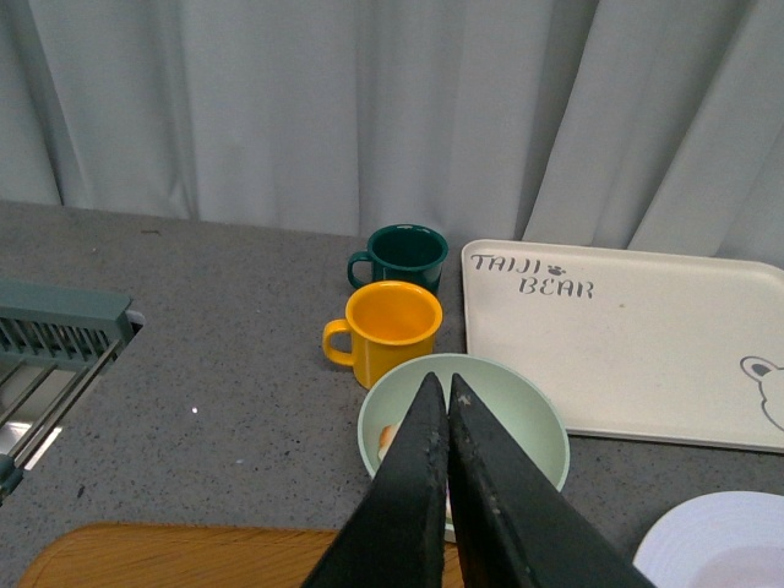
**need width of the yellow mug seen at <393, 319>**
Somewhere near 8.7 cm.

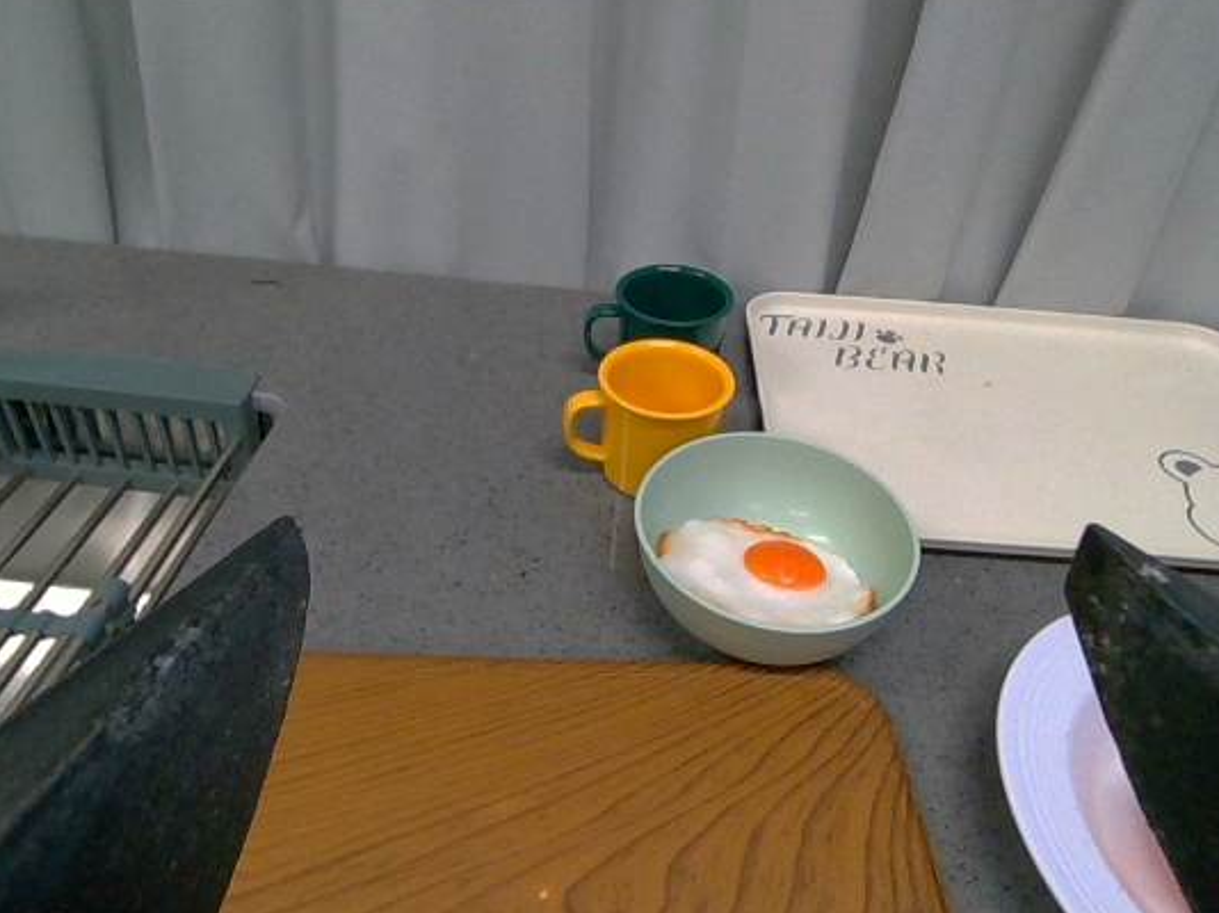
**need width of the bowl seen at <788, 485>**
Somewhere near 13.1 cm.

